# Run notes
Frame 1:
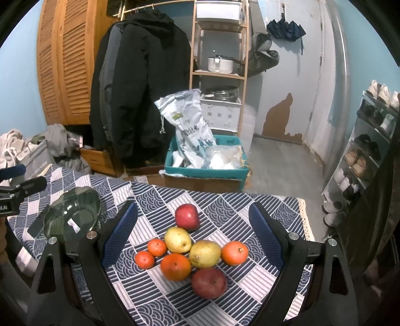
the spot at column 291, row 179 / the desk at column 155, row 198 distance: 44.3 in
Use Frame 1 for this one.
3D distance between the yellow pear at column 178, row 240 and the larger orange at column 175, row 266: 2.4 in
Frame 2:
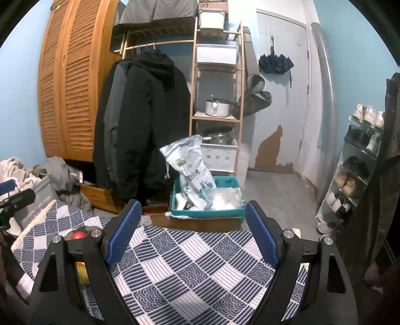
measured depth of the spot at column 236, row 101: 39.6 in
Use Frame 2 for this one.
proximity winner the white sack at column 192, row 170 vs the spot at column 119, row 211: the white sack at column 192, row 170
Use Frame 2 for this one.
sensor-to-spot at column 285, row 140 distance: 61.8 in
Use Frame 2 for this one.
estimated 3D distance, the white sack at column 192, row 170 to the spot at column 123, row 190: 14.5 in
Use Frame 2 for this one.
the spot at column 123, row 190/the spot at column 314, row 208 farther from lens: the spot at column 314, row 208
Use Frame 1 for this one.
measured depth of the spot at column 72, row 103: 28.7 in
